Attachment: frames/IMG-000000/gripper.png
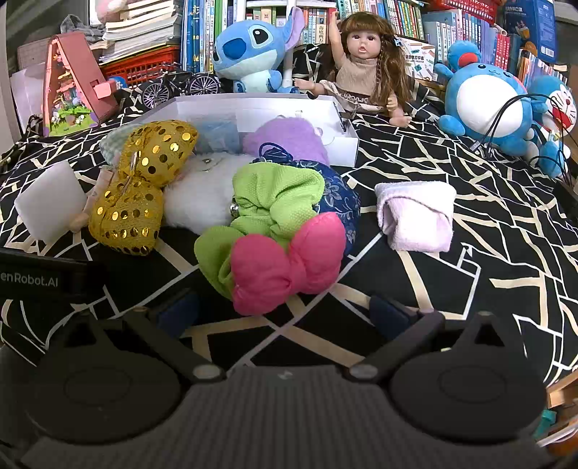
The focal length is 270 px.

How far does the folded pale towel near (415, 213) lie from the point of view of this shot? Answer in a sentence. The camera is separated from the folded pale towel near (415, 213) by 6.9 in.
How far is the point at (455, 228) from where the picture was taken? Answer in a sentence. The camera's distance to the point at (455, 228) comes out to 8.5 in.
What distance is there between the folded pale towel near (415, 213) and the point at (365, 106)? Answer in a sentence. A string stretched from the folded pale towel near (415, 213) to the point at (365, 106) would measure 15.2 in.
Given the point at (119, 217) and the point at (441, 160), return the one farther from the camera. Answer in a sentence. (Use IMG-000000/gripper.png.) Checking the point at (119, 217) against the point at (441, 160), the farther from the camera turns out to be the point at (441, 160).
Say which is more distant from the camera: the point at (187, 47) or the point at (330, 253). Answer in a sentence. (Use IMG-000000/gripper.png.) Between the point at (187, 47) and the point at (330, 253), the object deeper in the scene is the point at (187, 47).
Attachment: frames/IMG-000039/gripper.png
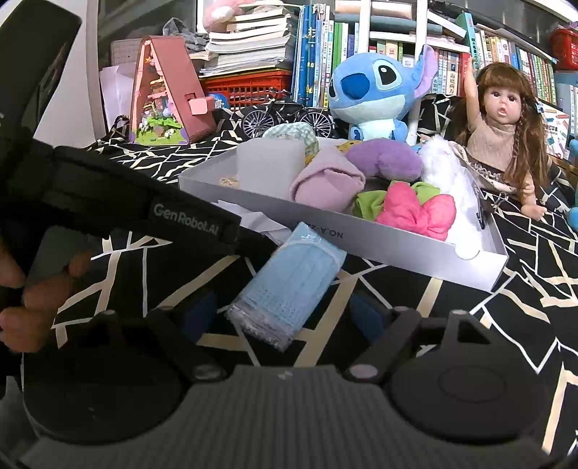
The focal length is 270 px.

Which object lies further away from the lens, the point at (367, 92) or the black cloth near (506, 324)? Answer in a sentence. For the point at (367, 92) versus the black cloth near (506, 324), the deeper object is the point at (367, 92).
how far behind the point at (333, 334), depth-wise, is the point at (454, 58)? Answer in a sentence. The additional distance from the camera to the point at (454, 58), beyond the point at (333, 334), is 8.6 in.
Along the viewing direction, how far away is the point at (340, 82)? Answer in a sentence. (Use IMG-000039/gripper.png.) The camera sees the point at (340, 82) at a depth of 14.4 in.
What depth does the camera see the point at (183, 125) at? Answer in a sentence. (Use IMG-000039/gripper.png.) As far as I can tell, the point at (183, 125) is 18.9 in from the camera.
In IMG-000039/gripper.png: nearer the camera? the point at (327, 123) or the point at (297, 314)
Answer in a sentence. Of the point at (327, 123) and the point at (297, 314), the camera is closer to the point at (297, 314).
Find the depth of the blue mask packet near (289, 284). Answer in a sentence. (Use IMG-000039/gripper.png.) Measured from the camera, the blue mask packet near (289, 284) is 5.8 in away.
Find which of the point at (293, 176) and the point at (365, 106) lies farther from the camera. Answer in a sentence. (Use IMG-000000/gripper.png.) Comparing the point at (293, 176) with the point at (365, 106), the object at greater depth is the point at (365, 106).
